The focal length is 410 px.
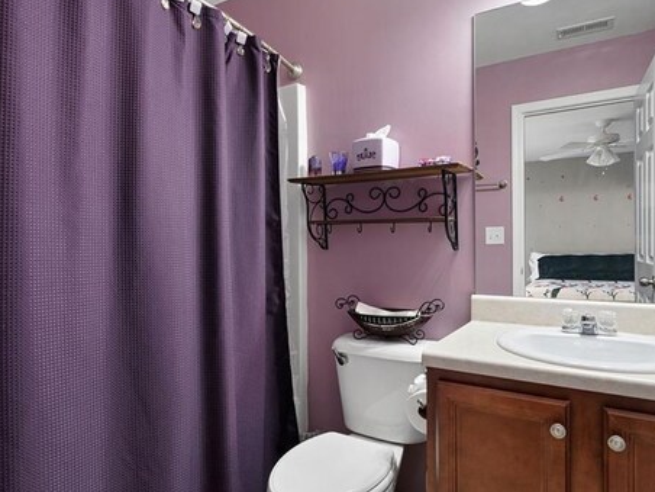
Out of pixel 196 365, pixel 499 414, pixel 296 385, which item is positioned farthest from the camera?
pixel 296 385

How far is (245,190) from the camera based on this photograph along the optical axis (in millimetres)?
1665

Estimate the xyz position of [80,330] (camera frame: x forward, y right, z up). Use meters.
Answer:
(1.08, -0.63, -0.22)

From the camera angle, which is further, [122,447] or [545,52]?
[545,52]

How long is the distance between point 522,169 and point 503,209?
0.17 metres

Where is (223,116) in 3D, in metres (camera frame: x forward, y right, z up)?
(1.48, -0.37, 0.46)

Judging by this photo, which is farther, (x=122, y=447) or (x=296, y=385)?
(x=296, y=385)

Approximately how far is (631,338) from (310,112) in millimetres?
1594

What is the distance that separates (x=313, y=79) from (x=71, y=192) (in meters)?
1.30

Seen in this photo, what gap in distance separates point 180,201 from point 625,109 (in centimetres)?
153

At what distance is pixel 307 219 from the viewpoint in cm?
201

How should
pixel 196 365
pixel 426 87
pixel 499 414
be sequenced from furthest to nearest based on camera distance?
pixel 426 87 > pixel 196 365 > pixel 499 414

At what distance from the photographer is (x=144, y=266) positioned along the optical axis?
123cm

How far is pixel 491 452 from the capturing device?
3.40 feet

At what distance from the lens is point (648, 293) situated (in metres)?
1.33

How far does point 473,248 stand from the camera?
63.8 inches

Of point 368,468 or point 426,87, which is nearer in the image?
point 368,468

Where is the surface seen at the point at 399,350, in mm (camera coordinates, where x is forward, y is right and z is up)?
(1574, 279, -403)

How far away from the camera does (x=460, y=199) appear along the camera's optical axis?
5.41 feet

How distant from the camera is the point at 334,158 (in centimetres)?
182

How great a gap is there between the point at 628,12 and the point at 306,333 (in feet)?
5.86

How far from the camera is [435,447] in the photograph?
1131 mm

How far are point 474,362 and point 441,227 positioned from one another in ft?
2.44
